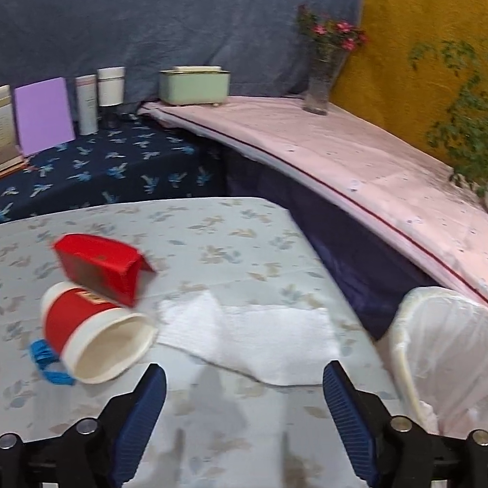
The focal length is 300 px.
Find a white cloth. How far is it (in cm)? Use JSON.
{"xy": [283, 345], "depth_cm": 24.1}
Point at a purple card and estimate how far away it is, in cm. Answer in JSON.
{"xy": [44, 123], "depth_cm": 59.1}
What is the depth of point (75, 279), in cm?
26.0
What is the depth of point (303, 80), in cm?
98.7
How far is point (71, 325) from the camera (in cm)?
18.1
